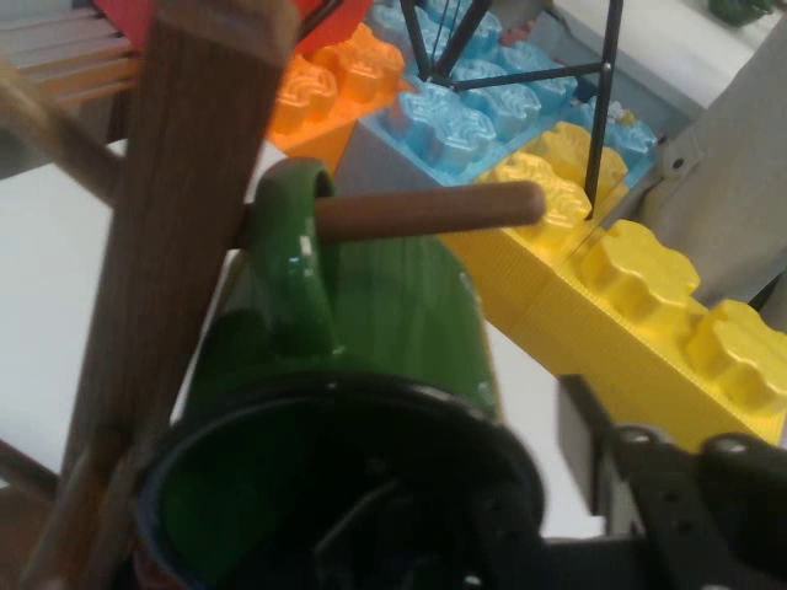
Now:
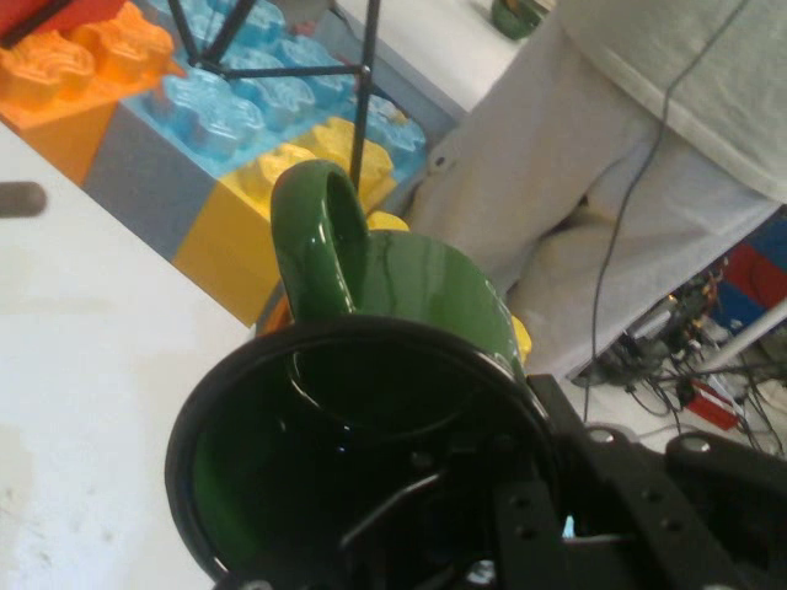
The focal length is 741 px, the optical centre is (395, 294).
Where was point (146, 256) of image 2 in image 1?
hidden
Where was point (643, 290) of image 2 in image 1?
out of view
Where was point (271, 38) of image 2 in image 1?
[488, 47]
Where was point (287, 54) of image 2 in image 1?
[507, 61]
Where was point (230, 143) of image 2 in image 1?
[465, 155]
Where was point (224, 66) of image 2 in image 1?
[453, 79]
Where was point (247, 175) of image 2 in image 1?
[484, 187]
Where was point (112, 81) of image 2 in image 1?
[351, 101]
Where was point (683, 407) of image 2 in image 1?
out of view
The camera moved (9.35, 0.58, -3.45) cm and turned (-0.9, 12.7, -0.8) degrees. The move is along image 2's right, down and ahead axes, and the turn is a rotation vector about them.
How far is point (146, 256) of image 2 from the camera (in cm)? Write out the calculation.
Same point in image 1: hidden, so can't triangulate
Depth: about 61.8 cm
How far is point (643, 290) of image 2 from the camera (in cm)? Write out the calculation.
Same point in image 1: out of view, so can't triangulate
Depth: about 111.7 cm
